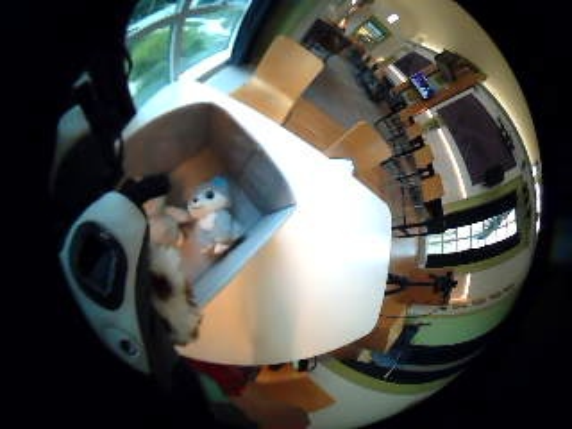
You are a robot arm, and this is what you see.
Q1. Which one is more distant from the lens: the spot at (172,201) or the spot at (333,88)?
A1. The spot at (333,88)

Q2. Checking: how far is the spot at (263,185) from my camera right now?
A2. Roughly 10.6 inches

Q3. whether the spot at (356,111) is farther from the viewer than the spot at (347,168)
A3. Yep

